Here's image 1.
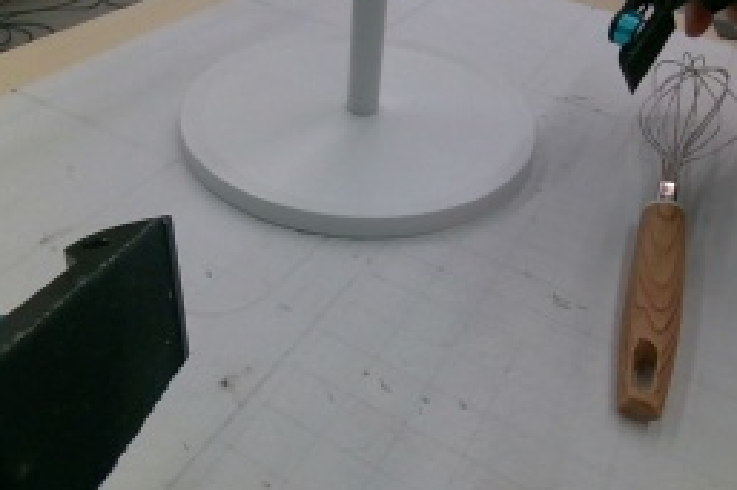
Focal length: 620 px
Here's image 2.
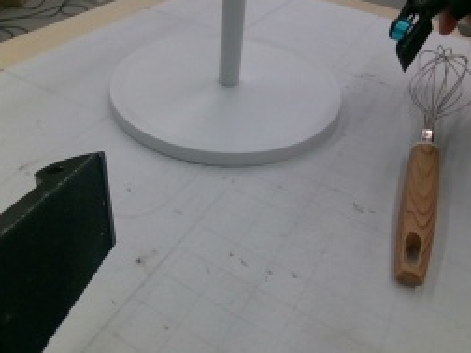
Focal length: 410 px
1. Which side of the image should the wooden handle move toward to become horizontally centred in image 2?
left
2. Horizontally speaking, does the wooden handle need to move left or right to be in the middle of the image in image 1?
left
